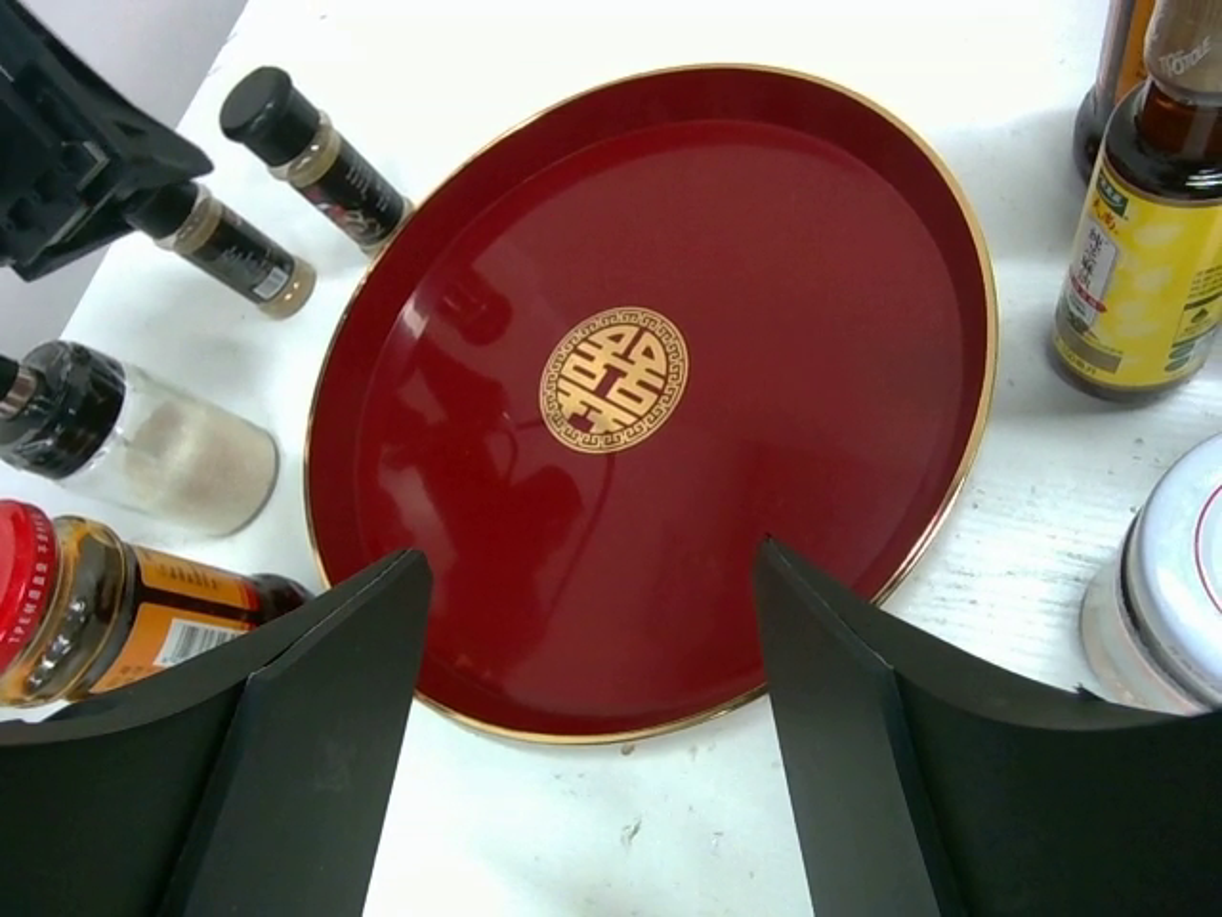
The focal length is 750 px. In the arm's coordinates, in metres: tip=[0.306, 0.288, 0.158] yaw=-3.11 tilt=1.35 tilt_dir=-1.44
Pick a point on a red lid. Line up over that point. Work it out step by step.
Red lid: pixel (27, 533)
Where the gripper would land: (762, 675)
Offset right in the image ≈ -0.201 m
Offset up in the image ≈ 0.039 m
Image right, in the arm's axes = (cos(yaw), sin(yaw)) = (cos(-3.11), sin(-3.11)) = (-1.000, -0.032)
Image up, in the arm's axes = (-sin(yaw), cos(yaw)) = (0.032, -1.000)
Move = offset right · image right + offset up · image up = -0.201 · (-1.000, -0.032) + 0.039 · (0.032, -1.000) = (0.202, -0.033) m
Goal = tip + move = (0.306, 0.288) + (0.202, -0.033) = (0.508, 0.255) m
Length of the move = √(0.202² + (-0.033)²) = 0.205 m
Lined up already (within 0.02 m)? 0.205 ≥ 0.02, so no
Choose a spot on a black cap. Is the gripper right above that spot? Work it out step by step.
Black cap: pixel (270, 115)
Where the gripper would land: (762, 675)
Offset right in the image ≈ -0.170 m
Offset up in the image ≈ 0.244 m
Image right, in the arm's axes = (cos(yaw), sin(yaw)) = (cos(-3.11), sin(-3.11)) = (-1.000, -0.032)
Image up, in the arm's axes = (-sin(yaw), cos(yaw)) = (0.032, -1.000)
Move = offset right · image right + offset up · image up = -0.170 · (-1.000, -0.032) + 0.244 · (0.032, -1.000) = (0.178, -0.239) m
Goal = tip + move = (0.306, 0.288) + (0.178, -0.239) = (0.484, 0.049) m
Length of the move = √(0.178² + (-0.239)²) = 0.298 m
Lined up (within 0.02 m)? 0.298 ≥ 0.02, so no
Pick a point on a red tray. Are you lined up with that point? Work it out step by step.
Red tray: pixel (684, 325)
Where the gripper would land: (762, 675)
Offset right in the image ≈ -0.016 m
Offset up in the image ≈ 0.147 m
Image right, in the arm's axes = (cos(yaw), sin(yaw)) = (cos(-3.11), sin(-3.11)) = (-1.000, -0.032)
Image up, in the arm's axes = (-sin(yaw), cos(yaw)) = (0.032, -1.000)
Move = offset right · image right + offset up · image up = -0.016 · (-1.000, -0.032) + 0.147 · (0.032, -1.000) = (0.021, -0.146) m
Goal = tip + move = (0.306, 0.288) + (0.021, -0.146) = (0.327, 0.142) m
Length of the move = √(0.021² + (-0.146)²) = 0.148 m
Lined up (within 0.02 m)? 0.148 ≥ 0.02, so no
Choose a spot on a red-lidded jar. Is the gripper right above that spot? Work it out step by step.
Red-lidded jar: pixel (100, 610)
Where the gripper would land: (762, 675)
Offset right in the image ≈ -0.194 m
Offset up in the image ≈ 0.020 m
Image right, in the arm's axes = (cos(yaw), sin(yaw)) = (cos(-3.11), sin(-3.11)) = (-1.000, -0.032)
Image up, in the arm's axes = (-sin(yaw), cos(yaw)) = (0.032, -1.000)
Move = offset right · image right + offset up · image up = -0.194 · (-1.000, -0.032) + 0.020 · (0.032, -1.000) = (0.195, -0.014) m
Goal = tip + move = (0.306, 0.288) + (0.195, -0.014) = (0.501, 0.274) m
Length of the move = √(0.195² + (-0.014)²) = 0.196 m
Lined up (within 0.02 m)? 0.196 ≥ 0.02, so no
